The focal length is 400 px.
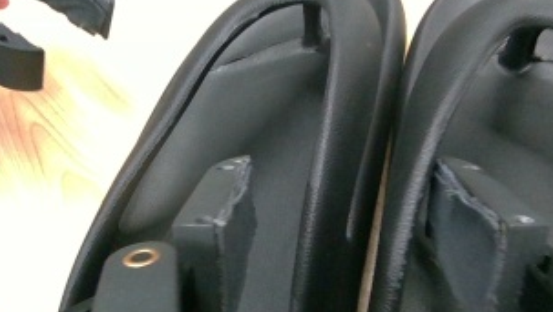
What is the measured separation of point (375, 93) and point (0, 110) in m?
0.269

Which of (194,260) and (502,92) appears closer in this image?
(194,260)

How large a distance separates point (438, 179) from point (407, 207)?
0.033 feet

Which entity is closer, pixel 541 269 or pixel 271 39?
pixel 541 269

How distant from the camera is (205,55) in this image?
0.646 ft

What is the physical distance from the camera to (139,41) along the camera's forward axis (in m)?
0.274

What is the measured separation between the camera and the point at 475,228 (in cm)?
7.3

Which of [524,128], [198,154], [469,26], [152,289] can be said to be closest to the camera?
[152,289]

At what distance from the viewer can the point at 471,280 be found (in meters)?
0.074

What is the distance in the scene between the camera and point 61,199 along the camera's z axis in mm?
216

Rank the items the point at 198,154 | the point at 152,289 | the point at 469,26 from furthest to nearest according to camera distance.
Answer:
the point at 198,154, the point at 469,26, the point at 152,289

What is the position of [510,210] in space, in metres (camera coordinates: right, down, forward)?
(0.043, 0.010, 0.069)

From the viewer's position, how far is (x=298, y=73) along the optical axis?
0.623ft

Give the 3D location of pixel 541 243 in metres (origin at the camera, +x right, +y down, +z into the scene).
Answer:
(0.046, 0.015, 0.065)

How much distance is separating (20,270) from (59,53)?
16.6cm

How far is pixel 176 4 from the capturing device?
28.4 cm

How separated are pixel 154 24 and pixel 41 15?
127 mm

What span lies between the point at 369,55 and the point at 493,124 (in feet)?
0.193

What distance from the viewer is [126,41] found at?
0.279m

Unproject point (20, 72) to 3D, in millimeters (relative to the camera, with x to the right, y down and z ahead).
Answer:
(-94, -31, 155)

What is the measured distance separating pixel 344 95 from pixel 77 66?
23.4 cm

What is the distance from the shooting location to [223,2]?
0.874ft

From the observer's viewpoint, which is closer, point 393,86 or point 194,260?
point 194,260
